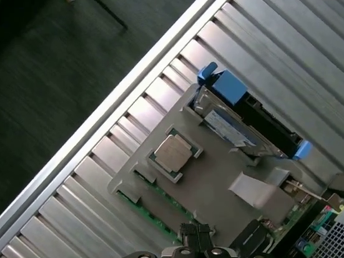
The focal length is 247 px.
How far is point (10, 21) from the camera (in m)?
1.225
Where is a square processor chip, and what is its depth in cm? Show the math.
Pixel: (173, 152)
Endpoints: (162, 167), (183, 140)
Apparent size = √((183 - 162)² + (167 - 140)²) = 34 px
Real size ≈ 4.8 cm
Distance = focal length × real size / apparent size = 247 × 4.8 / 34 = 34.9 cm
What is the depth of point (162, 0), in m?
1.248
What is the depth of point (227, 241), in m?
0.358
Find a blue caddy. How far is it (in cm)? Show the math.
Pixel: (231, 88)
Endpoints: (197, 79), (285, 158)
Apparent size = √((285 - 197)² + (158 - 79)²) = 118 px
Real size ≈ 10.9 cm
Distance = focal length × real size / apparent size = 247 × 10.9 / 118 = 22.8 cm
